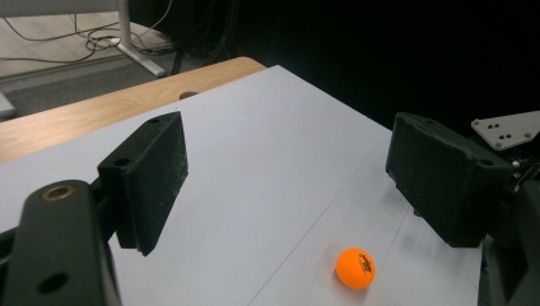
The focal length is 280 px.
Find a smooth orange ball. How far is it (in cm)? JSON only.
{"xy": [354, 264], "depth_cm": 28.0}
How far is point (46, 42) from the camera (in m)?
1.722
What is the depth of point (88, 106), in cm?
43.6
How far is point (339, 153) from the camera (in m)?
0.479
